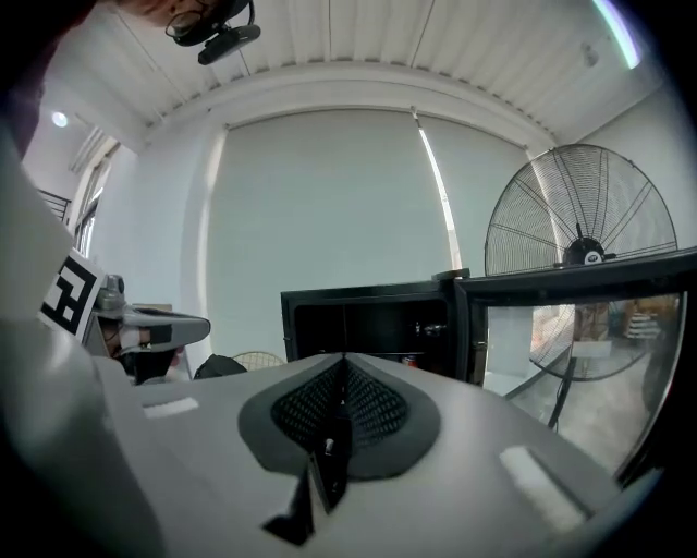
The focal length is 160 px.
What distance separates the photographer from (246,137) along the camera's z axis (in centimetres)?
104.9

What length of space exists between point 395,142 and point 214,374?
188.6 centimetres

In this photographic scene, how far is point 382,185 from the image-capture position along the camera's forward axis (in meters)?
1.009

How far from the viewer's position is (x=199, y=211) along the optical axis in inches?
37.03

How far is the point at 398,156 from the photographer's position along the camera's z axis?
1.021 metres

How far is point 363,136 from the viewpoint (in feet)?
3.430

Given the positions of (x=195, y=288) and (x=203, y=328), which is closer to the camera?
(x=203, y=328)

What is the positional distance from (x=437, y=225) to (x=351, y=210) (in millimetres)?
571

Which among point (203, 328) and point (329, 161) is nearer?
point (203, 328)

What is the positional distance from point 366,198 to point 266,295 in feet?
2.932

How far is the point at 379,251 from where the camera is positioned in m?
0.981

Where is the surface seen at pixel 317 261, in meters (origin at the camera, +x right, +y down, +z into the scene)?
(-0.170, -0.093, 0.995)

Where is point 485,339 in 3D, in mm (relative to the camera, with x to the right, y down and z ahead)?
(219, 99, 204)

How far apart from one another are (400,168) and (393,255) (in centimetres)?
64.3

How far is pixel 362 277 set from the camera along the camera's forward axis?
97.9 centimetres

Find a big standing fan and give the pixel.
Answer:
(577,217)

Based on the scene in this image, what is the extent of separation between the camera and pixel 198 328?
0.506ft
